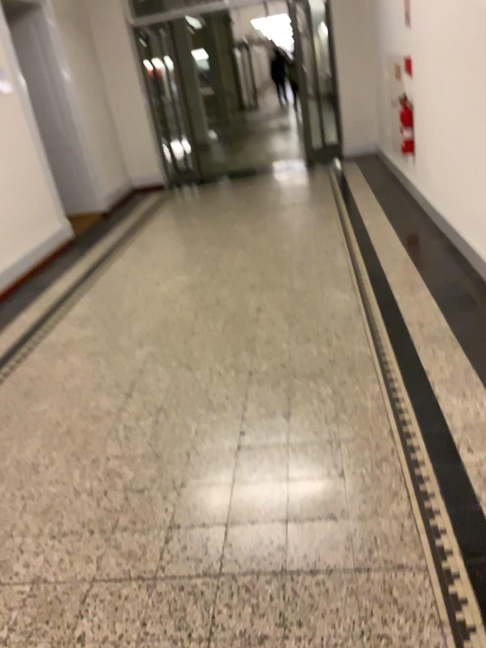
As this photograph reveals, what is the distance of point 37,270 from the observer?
4.98 meters

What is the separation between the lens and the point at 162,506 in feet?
6.20

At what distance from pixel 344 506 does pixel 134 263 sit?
3.08 m

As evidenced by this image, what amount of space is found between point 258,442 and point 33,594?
92cm

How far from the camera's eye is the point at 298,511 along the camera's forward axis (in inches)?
69.8

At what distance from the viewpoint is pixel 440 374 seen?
2289 mm

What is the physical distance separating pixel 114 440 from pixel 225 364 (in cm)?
71

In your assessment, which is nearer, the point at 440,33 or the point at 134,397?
the point at 134,397

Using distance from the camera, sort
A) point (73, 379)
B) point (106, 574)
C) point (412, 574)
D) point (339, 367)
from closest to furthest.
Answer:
point (412, 574) → point (106, 574) → point (339, 367) → point (73, 379)

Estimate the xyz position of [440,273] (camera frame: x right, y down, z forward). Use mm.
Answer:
(1261, -277, 3447)

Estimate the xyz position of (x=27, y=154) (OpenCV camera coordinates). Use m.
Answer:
(-1.96, -1.49, 4.98)

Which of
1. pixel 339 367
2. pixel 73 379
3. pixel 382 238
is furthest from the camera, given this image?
pixel 382 238

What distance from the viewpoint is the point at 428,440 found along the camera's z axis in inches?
79.3

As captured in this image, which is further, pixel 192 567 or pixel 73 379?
pixel 73 379

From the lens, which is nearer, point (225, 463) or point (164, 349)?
point (225, 463)

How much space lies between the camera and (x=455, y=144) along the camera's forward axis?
136 inches

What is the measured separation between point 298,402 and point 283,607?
0.98 metres

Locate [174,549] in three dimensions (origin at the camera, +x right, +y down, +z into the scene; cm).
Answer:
(-21, 73, 170)

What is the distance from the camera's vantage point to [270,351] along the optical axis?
283 centimetres

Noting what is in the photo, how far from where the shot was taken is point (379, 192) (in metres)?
4.95

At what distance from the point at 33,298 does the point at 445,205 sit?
10.7 feet

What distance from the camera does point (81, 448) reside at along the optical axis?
2.32 metres

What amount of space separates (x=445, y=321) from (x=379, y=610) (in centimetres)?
185
